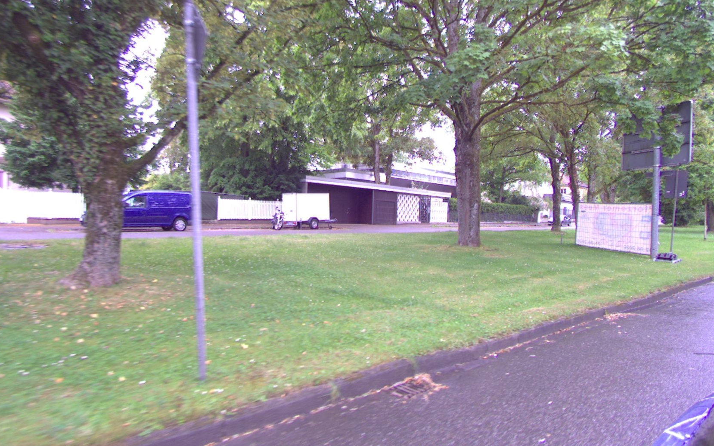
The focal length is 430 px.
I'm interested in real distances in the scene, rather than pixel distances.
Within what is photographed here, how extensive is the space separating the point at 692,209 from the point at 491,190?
21053 mm

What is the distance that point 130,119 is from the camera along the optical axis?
565cm

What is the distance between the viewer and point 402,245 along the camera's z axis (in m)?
14.1

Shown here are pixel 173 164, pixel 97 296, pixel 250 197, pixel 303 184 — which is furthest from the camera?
pixel 173 164

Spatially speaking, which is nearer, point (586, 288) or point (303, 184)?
point (586, 288)

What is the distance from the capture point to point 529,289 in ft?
27.6

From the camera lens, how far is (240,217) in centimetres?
2722

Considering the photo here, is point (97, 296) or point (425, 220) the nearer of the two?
point (97, 296)

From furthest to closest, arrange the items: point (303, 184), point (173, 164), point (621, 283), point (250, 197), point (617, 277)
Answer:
1. point (173, 164)
2. point (303, 184)
3. point (250, 197)
4. point (617, 277)
5. point (621, 283)

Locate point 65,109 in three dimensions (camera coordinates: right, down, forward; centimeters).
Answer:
(-439, -165, 620)

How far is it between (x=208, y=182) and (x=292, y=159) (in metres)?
6.44

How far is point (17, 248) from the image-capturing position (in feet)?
29.6

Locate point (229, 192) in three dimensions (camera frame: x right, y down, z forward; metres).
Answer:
(-8.35, -1.91, 27.55)

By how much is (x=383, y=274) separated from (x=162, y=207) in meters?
13.2

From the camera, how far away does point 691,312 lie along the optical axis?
25.1ft

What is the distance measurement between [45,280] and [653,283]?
11.8 metres

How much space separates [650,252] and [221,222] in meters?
21.5

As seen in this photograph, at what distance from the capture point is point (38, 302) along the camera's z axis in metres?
5.38

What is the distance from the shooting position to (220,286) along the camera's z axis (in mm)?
7056

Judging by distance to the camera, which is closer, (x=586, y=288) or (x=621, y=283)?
(x=586, y=288)

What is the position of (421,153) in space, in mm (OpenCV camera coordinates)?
(5660, -5911, 37858)

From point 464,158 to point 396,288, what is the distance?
23.4ft

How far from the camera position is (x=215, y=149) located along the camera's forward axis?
2797 cm
